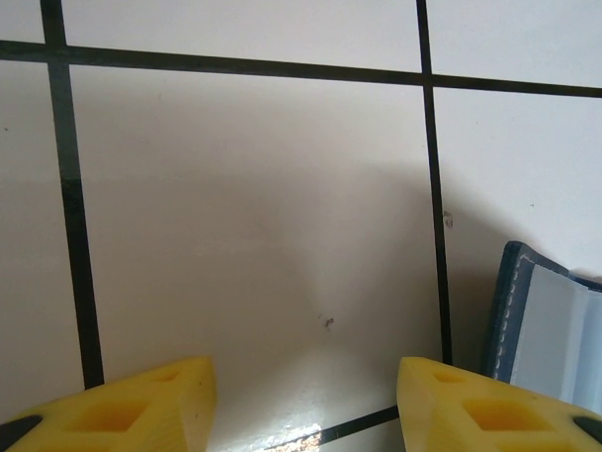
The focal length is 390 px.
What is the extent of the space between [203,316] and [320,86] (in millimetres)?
68

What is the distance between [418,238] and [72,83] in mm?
99

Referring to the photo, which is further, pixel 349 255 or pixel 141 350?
pixel 349 255

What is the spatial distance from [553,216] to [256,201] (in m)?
0.116

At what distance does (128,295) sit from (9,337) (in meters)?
0.023

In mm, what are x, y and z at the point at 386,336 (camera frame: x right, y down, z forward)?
(25, 33, 115)

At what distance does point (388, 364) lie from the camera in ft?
0.378

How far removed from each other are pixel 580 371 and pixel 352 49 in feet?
0.441

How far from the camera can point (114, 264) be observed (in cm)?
8.6

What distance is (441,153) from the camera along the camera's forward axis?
4.89 inches

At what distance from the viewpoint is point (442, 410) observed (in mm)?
65

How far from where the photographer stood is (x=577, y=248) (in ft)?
0.497

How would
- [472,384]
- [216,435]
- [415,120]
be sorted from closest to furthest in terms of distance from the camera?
1. [472,384]
2. [216,435]
3. [415,120]

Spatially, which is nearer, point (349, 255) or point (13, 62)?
point (13, 62)

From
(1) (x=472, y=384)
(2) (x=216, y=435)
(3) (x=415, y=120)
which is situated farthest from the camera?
(3) (x=415, y=120)

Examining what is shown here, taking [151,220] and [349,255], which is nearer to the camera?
[151,220]

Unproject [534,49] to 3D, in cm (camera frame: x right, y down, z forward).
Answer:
(8.5, -6.4, 14.2)

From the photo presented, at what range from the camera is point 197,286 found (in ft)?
0.306

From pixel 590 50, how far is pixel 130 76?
17.2 cm

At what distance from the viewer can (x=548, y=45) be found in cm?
14.5

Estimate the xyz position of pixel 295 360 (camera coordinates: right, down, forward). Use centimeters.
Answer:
(-0.2, 3.6, 10.3)

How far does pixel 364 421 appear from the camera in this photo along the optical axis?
111 millimetres

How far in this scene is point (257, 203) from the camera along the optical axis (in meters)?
0.100
